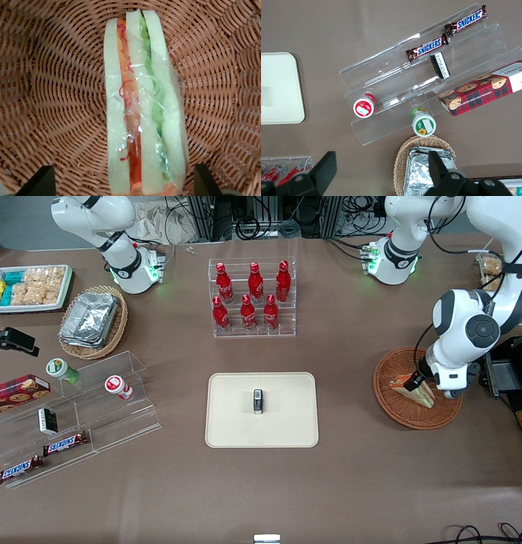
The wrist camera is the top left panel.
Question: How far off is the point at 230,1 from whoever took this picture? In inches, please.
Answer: 7.4 inches

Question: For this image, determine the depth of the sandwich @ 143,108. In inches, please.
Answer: 6.0 inches

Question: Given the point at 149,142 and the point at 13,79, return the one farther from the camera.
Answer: the point at 13,79

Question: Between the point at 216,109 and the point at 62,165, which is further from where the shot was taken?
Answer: the point at 62,165

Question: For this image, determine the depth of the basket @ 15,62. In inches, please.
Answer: 9.9 inches

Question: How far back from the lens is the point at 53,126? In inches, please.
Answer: 10.7 inches

